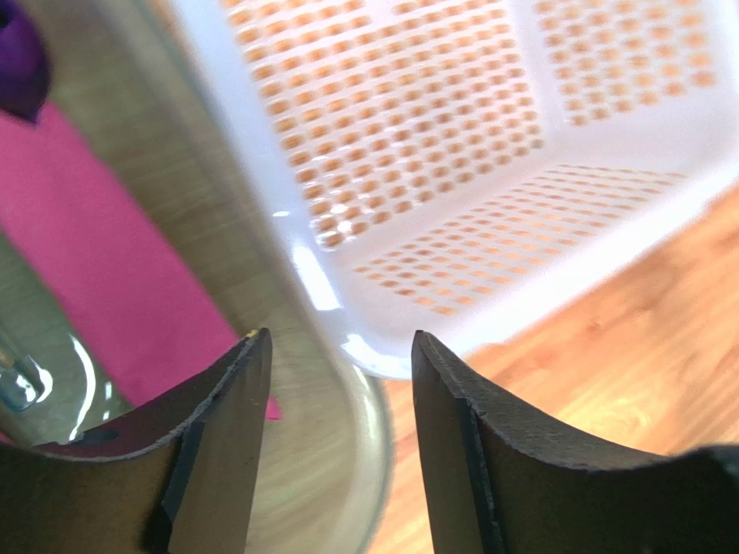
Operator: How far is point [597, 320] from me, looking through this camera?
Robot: 14.7 inches
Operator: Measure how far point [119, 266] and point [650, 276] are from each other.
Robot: 14.8 inches
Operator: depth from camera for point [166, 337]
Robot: 8.4 inches
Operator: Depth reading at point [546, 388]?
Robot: 14.0 inches
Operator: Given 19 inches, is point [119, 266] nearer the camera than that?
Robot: yes
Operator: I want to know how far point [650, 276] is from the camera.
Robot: 15.6 inches
